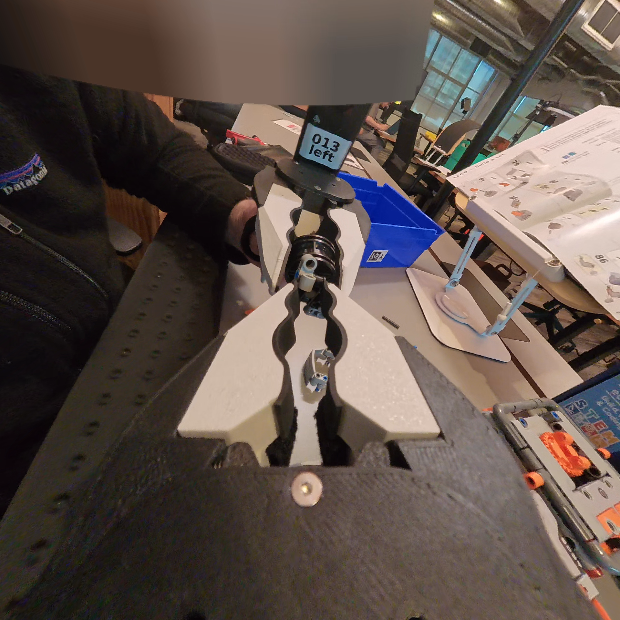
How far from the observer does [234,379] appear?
77 millimetres

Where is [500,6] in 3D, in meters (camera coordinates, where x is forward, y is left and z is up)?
(4.067, -2.981, 4.749)

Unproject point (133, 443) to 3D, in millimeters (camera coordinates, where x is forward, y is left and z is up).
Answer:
(60, 41, -31)

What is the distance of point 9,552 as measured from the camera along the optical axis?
0.14m

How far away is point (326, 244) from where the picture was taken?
0.16 m

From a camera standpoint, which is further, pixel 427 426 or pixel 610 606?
pixel 610 606

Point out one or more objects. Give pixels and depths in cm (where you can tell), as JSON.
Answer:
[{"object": "blue bin", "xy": [392, 221]}, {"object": "instruction booklet", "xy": [550, 188], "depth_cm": 40.4}]

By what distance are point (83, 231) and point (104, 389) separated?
141mm

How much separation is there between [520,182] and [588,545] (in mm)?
510

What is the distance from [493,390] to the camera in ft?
1.30

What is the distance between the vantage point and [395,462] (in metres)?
0.06

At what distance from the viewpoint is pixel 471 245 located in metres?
0.50

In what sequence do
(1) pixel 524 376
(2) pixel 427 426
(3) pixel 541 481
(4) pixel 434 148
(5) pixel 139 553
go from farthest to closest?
(4) pixel 434 148, (1) pixel 524 376, (3) pixel 541 481, (2) pixel 427 426, (5) pixel 139 553

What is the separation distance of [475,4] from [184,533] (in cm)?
698.4

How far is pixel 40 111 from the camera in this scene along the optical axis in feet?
0.62

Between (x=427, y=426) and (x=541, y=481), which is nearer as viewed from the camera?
(x=427, y=426)

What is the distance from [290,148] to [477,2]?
19.366 ft

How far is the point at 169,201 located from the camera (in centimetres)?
34.8
